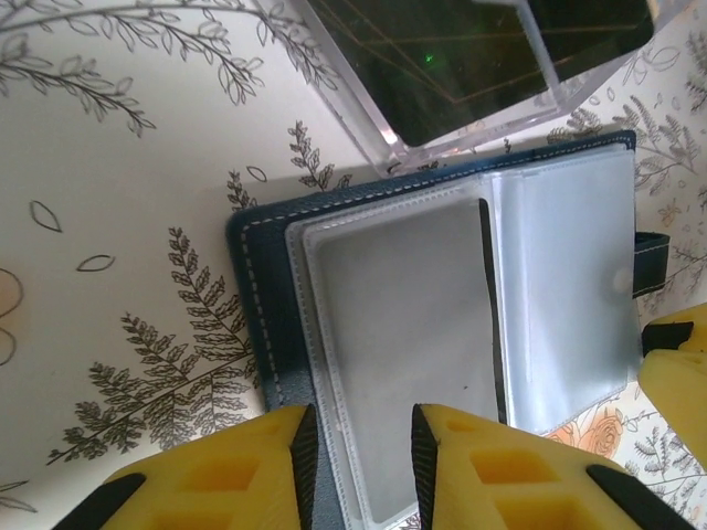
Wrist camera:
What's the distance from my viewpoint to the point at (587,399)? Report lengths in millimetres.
165 millimetres.

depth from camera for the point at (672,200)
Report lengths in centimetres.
19.5 centimetres.

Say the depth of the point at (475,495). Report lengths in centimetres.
5.6 centimetres.

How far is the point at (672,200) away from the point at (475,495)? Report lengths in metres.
0.199 metres.

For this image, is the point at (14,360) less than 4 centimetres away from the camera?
Nope.

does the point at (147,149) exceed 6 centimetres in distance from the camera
Yep.

